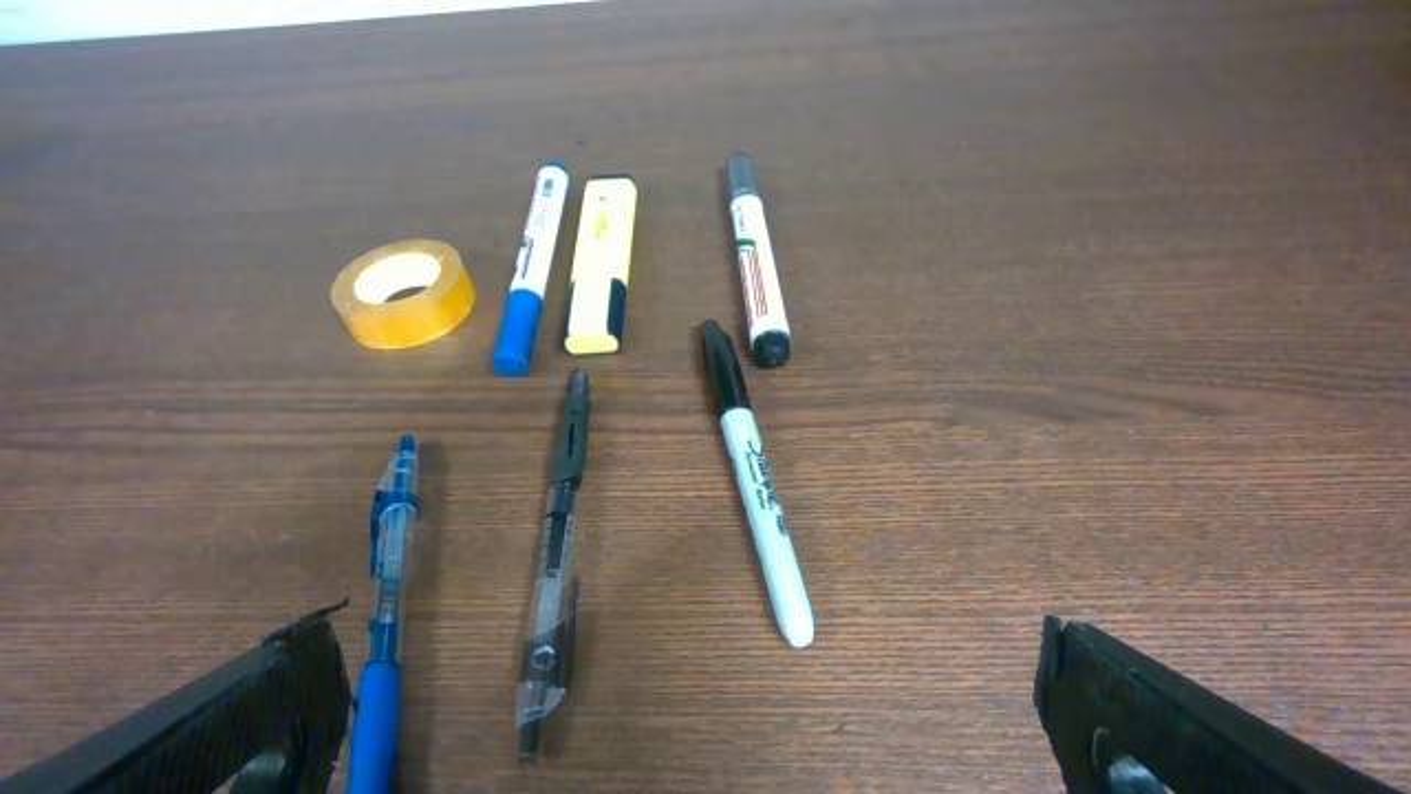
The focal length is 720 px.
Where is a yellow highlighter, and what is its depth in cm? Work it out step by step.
Position in the image: (609, 190)
Opposite edges: (575, 262), (629, 267)
Size in the image = sqrt((629 - 575)^2 + (267 - 262)^2) = 54 px
True size: about 2.5 cm
Distance from the camera = focal length * true size / size in the image = 720 * 2.5 / 54 = 33.3 cm
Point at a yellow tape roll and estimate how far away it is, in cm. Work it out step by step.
Position in the image: (408, 320)
Opposite edges: (343, 322), (464, 267)
Size in the image = sqrt((464 - 343)^2 + (322 - 267)^2) = 133 px
True size: about 5.5 cm
Distance from the camera = focal length * true size / size in the image = 720 * 5.5 / 133 = 29.8 cm
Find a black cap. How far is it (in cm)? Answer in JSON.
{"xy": [722, 365], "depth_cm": 28.0}
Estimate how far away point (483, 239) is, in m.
0.36
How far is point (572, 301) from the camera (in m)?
0.30
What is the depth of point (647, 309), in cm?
31.6
